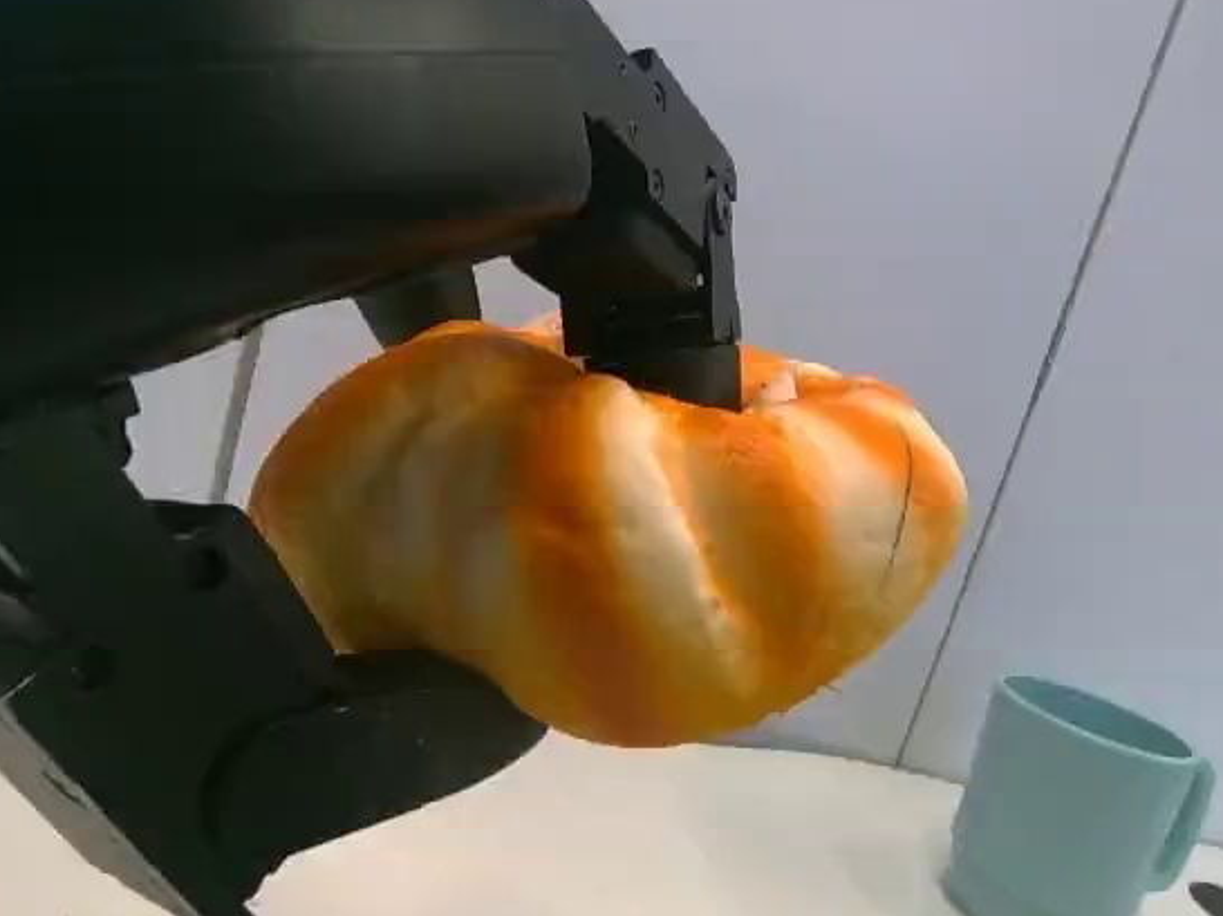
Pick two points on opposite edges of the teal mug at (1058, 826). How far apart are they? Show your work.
Real size ≈ 9.6 cm
Opposite edges: (964, 795), (1183, 868)
Apparent size = √((1183 - 964)² + (868 - 795)²) = 231 px
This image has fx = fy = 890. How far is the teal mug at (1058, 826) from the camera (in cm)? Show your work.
Depth = focal length · real size / apparent size = 890 · 9.6 / 231 = 37.0 cm
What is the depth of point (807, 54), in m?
0.425
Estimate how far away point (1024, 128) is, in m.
0.434
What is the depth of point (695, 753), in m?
0.472
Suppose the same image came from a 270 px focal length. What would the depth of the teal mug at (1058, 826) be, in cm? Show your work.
Depth = focal length · real size / apparent size = 270 · 9.6 / 231 = 11.2 cm
